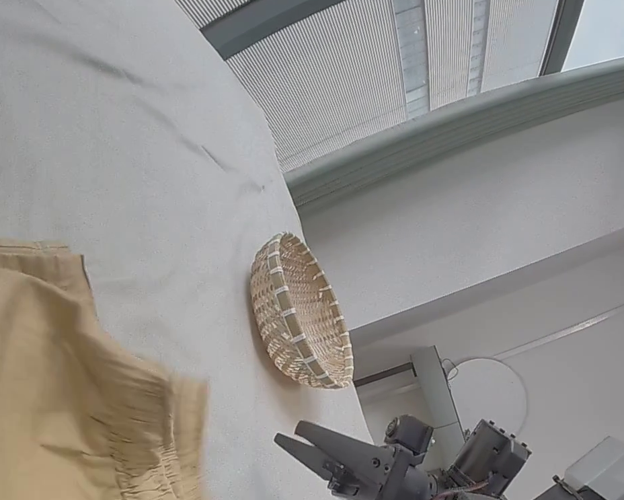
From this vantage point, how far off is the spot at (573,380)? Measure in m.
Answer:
About 2.072 m.
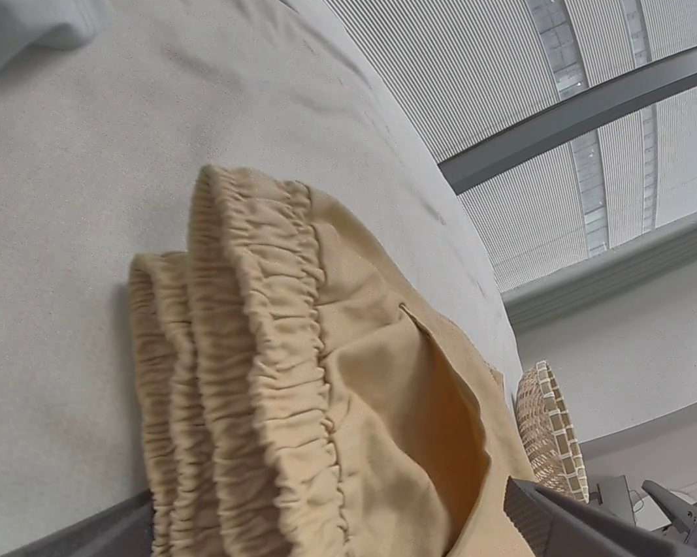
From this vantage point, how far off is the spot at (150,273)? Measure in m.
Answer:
About 0.078 m.
